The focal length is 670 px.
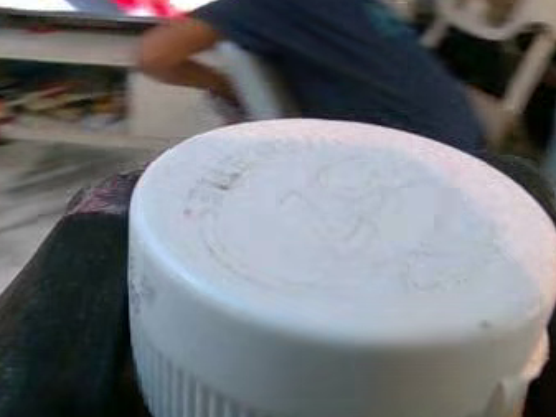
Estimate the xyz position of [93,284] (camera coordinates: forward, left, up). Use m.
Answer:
(0.064, 0.018, -0.007)

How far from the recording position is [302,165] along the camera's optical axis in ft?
0.222

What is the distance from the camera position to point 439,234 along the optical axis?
6.2cm

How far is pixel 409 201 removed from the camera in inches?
2.55

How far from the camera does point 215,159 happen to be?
6.8 cm

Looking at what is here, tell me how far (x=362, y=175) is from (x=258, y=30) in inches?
37.88

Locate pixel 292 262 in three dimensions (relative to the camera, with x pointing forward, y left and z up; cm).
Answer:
(5.8, -0.1, -0.5)

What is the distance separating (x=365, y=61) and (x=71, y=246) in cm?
97.3

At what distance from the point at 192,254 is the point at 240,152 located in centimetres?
1.6

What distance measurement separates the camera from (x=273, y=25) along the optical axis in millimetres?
991

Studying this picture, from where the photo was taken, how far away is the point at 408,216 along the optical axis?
63mm

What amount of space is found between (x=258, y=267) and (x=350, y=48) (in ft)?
3.212

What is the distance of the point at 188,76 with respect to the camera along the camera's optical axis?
3.559ft

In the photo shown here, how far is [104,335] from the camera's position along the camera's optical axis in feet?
0.203
